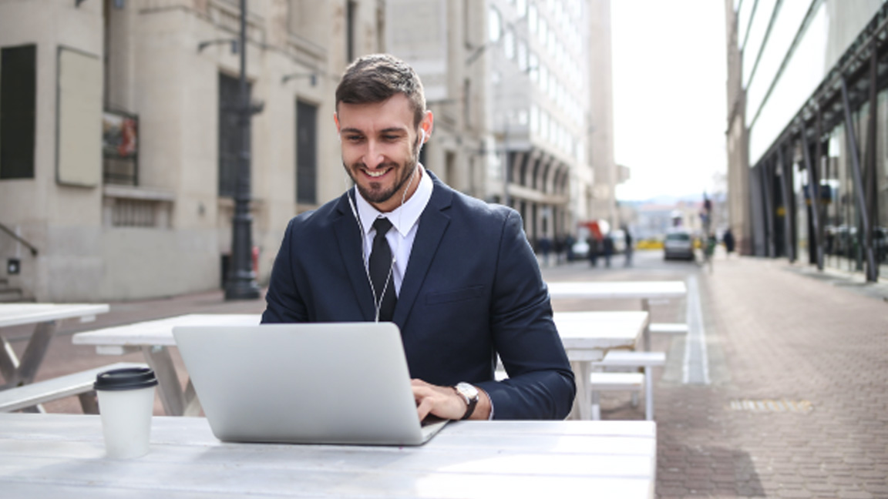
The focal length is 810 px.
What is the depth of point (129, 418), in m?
1.645
